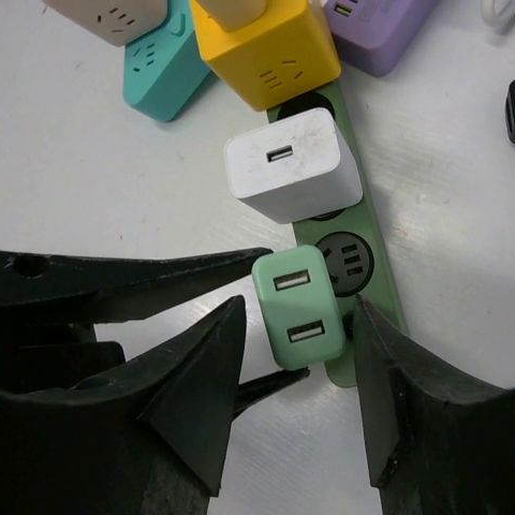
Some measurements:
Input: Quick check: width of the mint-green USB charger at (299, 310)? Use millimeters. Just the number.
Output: 25
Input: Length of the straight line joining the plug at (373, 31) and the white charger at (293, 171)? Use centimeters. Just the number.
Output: 12
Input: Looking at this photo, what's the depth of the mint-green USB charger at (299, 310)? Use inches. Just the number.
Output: 6
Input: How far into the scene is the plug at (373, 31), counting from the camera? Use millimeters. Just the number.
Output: 246
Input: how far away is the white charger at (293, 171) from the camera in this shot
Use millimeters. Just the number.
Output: 187
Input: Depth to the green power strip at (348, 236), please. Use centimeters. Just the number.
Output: 23
